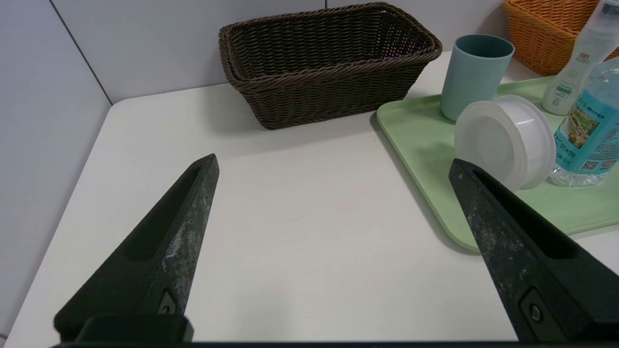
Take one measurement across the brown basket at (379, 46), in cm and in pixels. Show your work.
Real size ≈ 28.6 cm
Edges: (228, 80), (440, 43)
Size in the image = sqrt((440 - 228)^2 + (80 - 43)^2) = 215 px
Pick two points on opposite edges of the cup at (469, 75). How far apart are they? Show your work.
Real size ≈ 6.9 cm
Edges: (448, 66), (497, 88)
Size in the image = sqrt((497 - 448)^2 + (88 - 66)^2) = 54 px
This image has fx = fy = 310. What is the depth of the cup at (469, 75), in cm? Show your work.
Distance from the camera = focal length * real size / size in the image = 310 * 6.9 / 54 = 39.6 cm
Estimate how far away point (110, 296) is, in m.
0.064
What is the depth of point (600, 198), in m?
0.345
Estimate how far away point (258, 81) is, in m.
0.373
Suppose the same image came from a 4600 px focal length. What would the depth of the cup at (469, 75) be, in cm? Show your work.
Distance from the camera = focal length * real size / size in the image = 4600 * 6.9 / 54 = 587.8 cm
